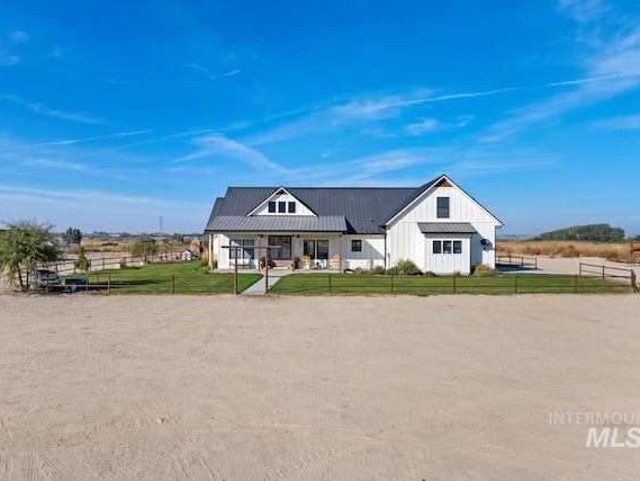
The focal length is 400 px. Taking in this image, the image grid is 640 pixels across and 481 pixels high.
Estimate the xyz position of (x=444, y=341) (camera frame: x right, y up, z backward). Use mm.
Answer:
(3592, -2911, -11316)

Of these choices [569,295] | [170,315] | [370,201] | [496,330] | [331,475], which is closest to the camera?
[331,475]

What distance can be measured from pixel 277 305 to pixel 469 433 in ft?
37.4

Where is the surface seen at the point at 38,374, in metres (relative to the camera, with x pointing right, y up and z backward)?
(-6.15, -2.93, -8.79)

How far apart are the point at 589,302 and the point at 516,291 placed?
3.20m

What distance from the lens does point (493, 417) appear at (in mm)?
6702

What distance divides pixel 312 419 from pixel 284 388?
4.79 ft

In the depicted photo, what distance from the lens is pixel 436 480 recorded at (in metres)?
5.07

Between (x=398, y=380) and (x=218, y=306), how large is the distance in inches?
401

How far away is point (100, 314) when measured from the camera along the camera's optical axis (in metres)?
15.2

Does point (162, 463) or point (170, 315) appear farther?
point (170, 315)

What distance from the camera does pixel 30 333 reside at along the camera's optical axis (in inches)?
488

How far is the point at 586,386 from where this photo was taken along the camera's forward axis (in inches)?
312

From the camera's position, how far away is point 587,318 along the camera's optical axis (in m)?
14.4

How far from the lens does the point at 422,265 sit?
2910 cm

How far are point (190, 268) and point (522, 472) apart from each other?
3218cm

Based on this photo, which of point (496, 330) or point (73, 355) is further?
point (496, 330)

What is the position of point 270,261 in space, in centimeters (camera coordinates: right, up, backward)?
(-390, -170, -3139)

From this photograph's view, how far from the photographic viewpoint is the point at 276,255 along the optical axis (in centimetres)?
3163

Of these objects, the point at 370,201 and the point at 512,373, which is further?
the point at 370,201

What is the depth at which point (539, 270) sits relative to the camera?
107 ft

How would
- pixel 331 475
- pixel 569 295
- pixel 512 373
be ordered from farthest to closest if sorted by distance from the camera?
pixel 569 295
pixel 512 373
pixel 331 475

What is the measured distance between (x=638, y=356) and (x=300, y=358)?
8.46 metres
